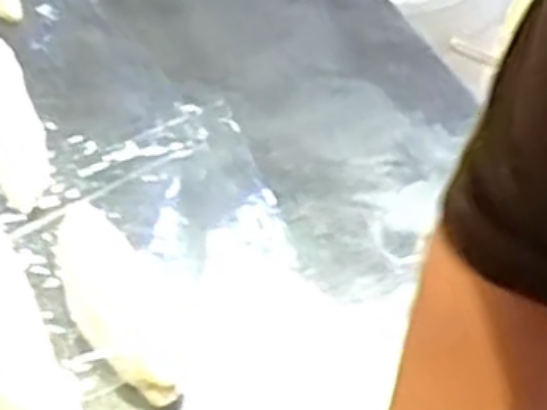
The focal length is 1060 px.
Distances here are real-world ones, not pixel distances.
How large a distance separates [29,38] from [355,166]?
243 mm

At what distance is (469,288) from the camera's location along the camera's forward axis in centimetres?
34.0

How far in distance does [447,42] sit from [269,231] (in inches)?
29.33

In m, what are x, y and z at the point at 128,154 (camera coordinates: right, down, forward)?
(-0.087, -0.030, 0.635)

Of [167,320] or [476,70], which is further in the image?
[476,70]

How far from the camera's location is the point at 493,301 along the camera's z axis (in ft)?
1.103

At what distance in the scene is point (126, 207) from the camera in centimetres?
60.6

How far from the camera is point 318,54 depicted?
701 millimetres

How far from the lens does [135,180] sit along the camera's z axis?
2.024 feet

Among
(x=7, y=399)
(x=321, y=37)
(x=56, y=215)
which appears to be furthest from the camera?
(x=321, y=37)

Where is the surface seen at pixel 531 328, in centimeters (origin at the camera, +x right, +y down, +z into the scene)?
(8.4, 4.0, 33.9)

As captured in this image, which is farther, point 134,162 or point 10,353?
point 134,162

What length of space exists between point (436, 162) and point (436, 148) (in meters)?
0.012

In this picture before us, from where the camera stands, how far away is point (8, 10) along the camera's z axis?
0.755 m

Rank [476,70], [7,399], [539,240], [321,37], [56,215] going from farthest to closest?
1. [476,70]
2. [321,37]
3. [56,215]
4. [7,399]
5. [539,240]

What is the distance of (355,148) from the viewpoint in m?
0.647

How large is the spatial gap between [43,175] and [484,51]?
0.814 metres

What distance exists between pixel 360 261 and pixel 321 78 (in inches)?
5.75

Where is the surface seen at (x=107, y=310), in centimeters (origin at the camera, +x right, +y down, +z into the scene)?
(-8.7, 5.5, 55.7)

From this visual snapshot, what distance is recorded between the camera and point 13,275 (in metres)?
0.566

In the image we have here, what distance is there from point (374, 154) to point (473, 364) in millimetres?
312

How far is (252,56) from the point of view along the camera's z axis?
713 mm
